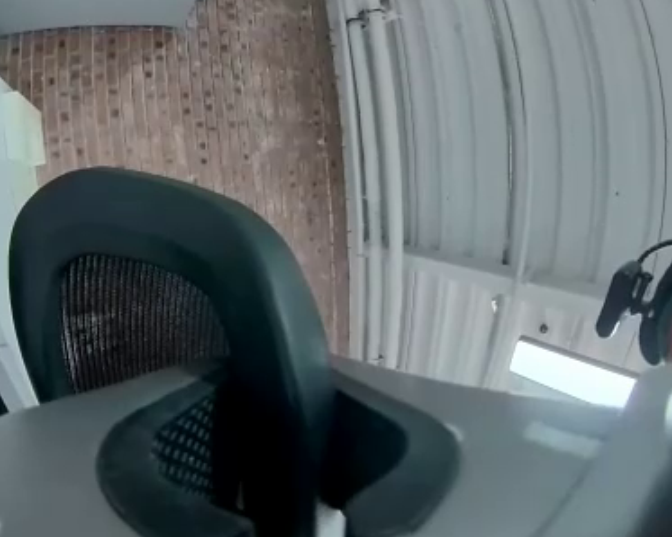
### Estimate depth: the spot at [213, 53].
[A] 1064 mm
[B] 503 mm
[A] 1064 mm

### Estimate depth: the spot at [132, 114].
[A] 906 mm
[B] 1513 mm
[A] 906 mm

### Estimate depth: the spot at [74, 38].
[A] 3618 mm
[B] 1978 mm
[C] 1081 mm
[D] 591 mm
[D] 591 mm

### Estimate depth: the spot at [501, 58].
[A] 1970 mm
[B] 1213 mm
[B] 1213 mm

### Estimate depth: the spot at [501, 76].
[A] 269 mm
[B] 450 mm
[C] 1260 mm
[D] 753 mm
[C] 1260 mm

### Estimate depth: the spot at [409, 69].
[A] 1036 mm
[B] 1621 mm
[B] 1621 mm

